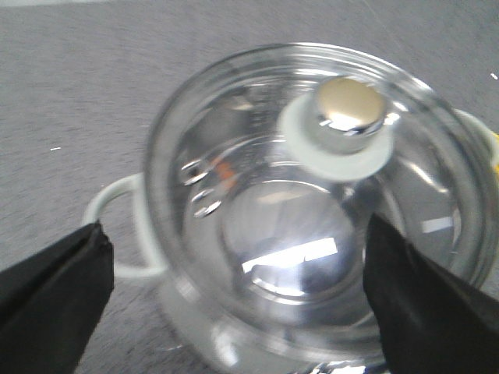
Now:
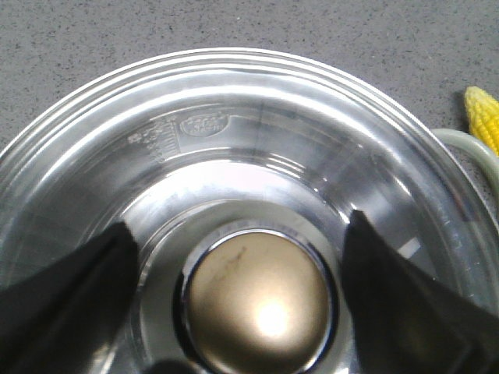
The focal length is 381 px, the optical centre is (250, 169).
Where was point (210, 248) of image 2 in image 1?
[323, 83]
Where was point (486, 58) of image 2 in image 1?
[487, 115]
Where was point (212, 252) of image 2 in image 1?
[325, 83]
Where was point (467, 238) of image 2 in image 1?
[462, 158]
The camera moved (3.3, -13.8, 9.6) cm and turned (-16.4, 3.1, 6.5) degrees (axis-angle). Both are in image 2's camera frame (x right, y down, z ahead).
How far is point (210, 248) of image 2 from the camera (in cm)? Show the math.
Same point in image 1: (323, 83)
Lens distortion: small
With the camera's turn undone = (323, 83) rotated by (16.4, -3.1, -6.5) degrees = (291, -49)
Shift in y = -49 − 248 = -297 px
Pixels from centre = -49 − 169 = -218 px
Depth = (focal length × move down − pixels from centre × move ahead) / shift = (381 × (-13.8) − (-218) × 9.6) / (-297) = (-5257.8 − (-2092.8)) / (-297) = -3165 / (-297) = 10.7 cm
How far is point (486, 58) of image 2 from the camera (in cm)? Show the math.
Same point in image 1: (487, 115)
Lens distortion: small
With the camera's turn undone = (487, 115) rotated by (16.4, -3.1, -6.5) degrees = (466, -29)
Shift in y = -29 − 58 = -87 px
Pixels from centre = -29 − 169 = -198 px
Depth = (focal length × move down − pixels from centre × move ahead) / shift = (381 × (-13.8) − (-198) × 9.6) / (-87) = (-5257.8 − (-1900.8)) / (-87) = -3357 / (-87) = 38.6 cm
